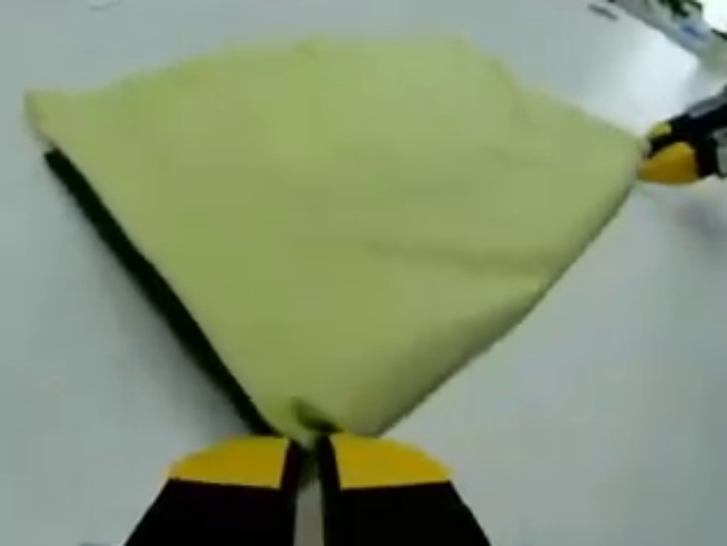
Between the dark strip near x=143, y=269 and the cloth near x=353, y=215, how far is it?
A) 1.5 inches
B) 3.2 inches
B
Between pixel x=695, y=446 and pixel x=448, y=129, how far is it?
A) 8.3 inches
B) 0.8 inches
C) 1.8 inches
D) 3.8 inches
A
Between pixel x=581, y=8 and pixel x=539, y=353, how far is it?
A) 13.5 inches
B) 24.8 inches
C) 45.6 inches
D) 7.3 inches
C
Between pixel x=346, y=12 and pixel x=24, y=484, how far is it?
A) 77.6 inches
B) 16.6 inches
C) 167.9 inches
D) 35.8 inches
B
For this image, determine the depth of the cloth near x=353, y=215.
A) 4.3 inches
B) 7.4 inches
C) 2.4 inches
B
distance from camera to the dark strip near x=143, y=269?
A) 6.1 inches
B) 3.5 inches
A
